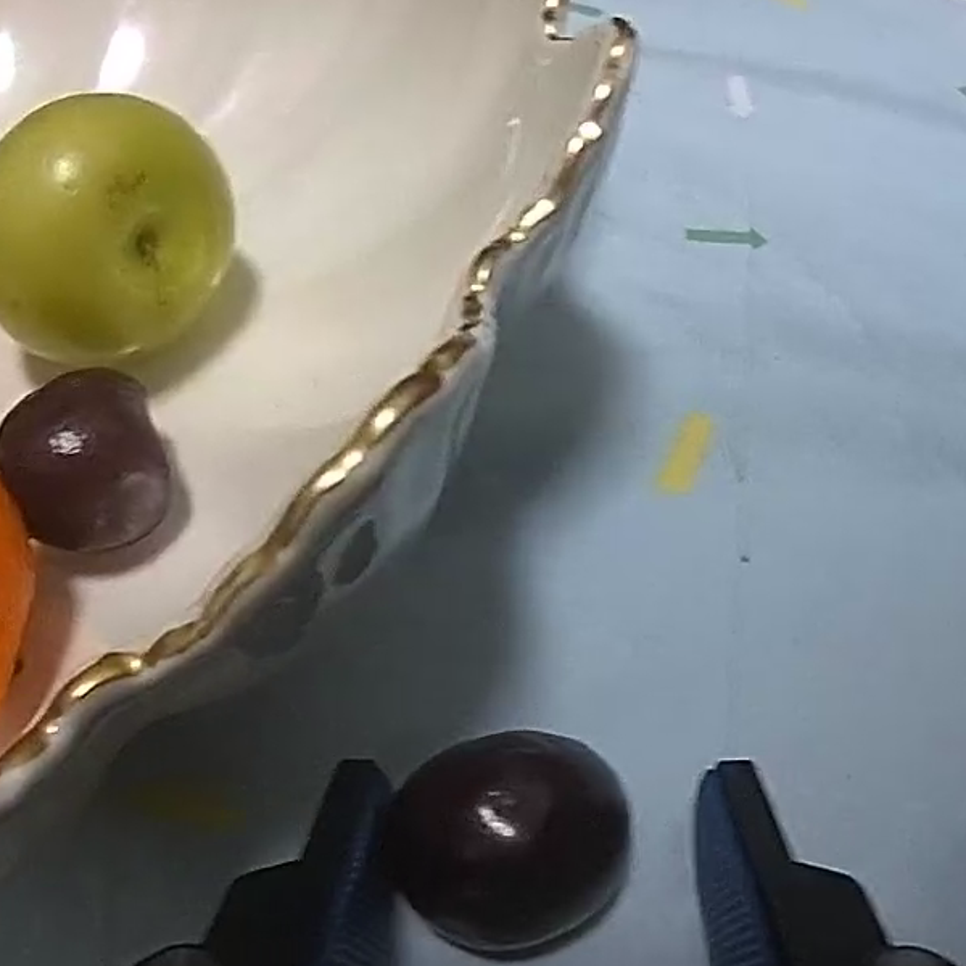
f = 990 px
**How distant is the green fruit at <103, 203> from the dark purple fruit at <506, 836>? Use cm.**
Approx. 11.2 cm

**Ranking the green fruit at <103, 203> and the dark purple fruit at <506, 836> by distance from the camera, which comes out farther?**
The green fruit

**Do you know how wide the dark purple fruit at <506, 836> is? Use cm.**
Approx. 2.7 cm

